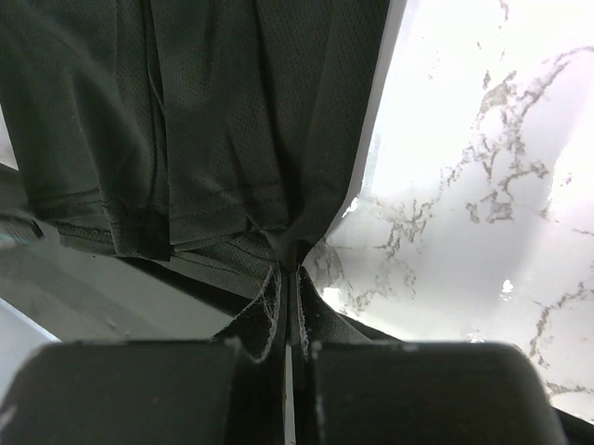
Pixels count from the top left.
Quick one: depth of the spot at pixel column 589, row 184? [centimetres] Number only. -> 9.3
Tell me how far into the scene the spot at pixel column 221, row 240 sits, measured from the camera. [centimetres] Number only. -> 16.1
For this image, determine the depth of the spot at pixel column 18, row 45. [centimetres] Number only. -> 18.3
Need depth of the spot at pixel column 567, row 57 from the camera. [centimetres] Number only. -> 8.6
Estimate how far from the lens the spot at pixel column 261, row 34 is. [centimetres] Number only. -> 12.1
